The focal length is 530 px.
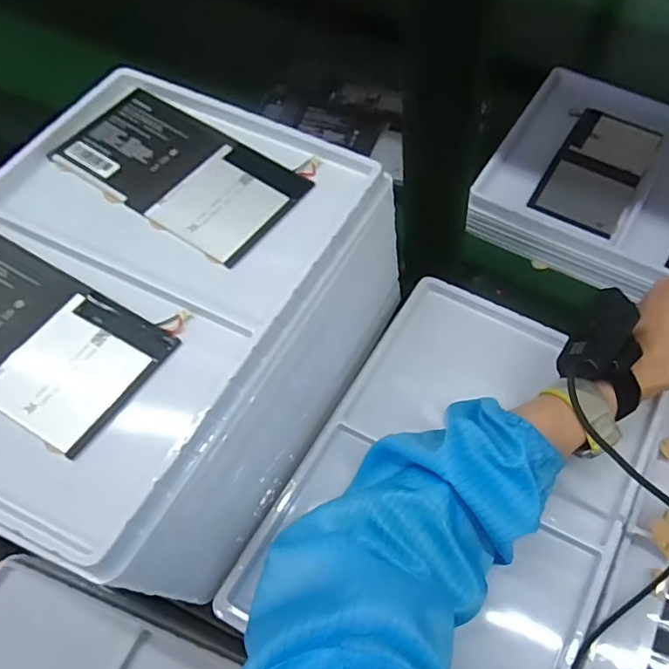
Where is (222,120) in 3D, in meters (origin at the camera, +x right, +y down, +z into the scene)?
(-0.075, -0.156, 0.466)

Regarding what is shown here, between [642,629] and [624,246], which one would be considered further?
[624,246]

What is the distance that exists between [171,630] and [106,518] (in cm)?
30.5

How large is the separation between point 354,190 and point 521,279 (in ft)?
0.716

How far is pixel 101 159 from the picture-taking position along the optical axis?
0.457m

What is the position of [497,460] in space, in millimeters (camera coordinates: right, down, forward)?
(107, 82, 318)

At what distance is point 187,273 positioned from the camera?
1.283ft

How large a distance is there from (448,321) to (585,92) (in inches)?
14.97

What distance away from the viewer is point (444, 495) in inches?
12.13

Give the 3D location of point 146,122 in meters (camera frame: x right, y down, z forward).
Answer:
(-0.131, -0.153, 0.474)

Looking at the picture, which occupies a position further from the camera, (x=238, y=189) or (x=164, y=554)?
(x=238, y=189)

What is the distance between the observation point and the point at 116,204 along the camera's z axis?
434 mm

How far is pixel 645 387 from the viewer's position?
14.00 inches

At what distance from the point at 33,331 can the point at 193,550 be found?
0.169 meters

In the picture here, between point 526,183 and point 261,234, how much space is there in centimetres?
31.3

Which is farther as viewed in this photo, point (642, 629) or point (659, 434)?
point (659, 434)

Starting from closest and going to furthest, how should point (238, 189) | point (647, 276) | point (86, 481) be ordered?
point (86, 481) < point (238, 189) < point (647, 276)

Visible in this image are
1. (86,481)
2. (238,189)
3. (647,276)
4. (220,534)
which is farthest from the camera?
(647,276)

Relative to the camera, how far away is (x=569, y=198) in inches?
21.44

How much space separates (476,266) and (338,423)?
232 mm

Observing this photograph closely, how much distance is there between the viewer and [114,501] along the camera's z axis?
12.03 inches

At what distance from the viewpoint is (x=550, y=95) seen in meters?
0.637

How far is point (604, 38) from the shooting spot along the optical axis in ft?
3.247
